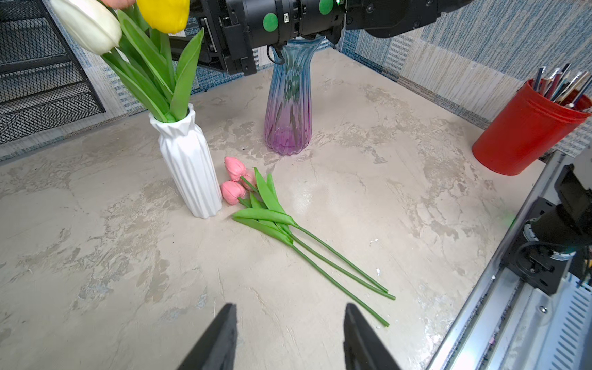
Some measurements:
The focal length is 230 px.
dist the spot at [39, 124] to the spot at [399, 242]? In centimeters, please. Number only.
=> 72
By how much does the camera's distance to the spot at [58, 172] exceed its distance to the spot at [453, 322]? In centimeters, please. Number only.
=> 11
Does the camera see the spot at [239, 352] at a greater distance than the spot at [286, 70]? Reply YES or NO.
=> NO
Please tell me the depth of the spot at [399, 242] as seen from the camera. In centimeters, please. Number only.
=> 40
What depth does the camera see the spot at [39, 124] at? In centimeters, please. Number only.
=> 44
